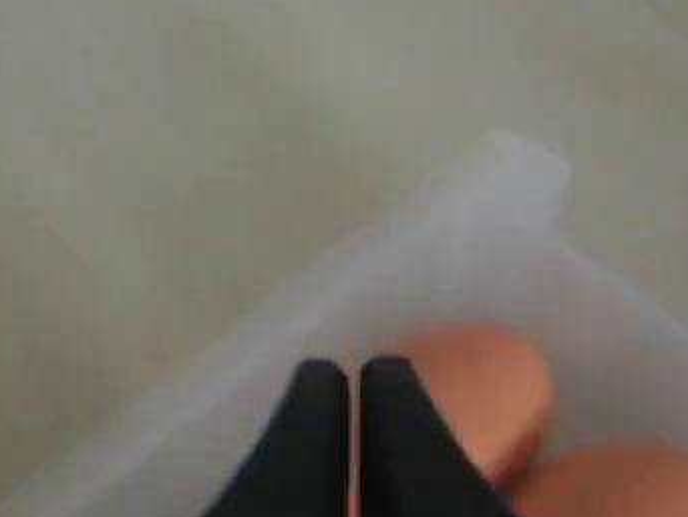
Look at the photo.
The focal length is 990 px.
Q1. distance between the point at column 101, row 459 and the point at column 330, row 216? Answer in metres. Roughly is fine. Just the number.
A1. 0.10

Q2. Would you say the point at column 330, row 216 lies more than 0.2 m from where the camera is? Return a boolean.
A2. True

Q3. Guess how far the point at column 29, row 129 is from the lens. Answer in metres. Roughly is fine. Just the number.
A3. 0.34

Q4. The point at column 369, row 21 is less than 0.8 m from camera, true? Return a boolean.
A4. True

Q5. Is the point at column 27, row 53 farther from the camera than the point at column 33, row 429, or is it the other way around?
A5. point at column 27, row 53

Q6. Using depth, how far is the point at column 369, row 21 from the point at column 29, row 129? Answer in metres. Roughly is fine. Just the number.
A6. 0.13

Q7. Distance of the point at column 101, row 459 from camera < 0.5 m? Return a boolean.
A7. True

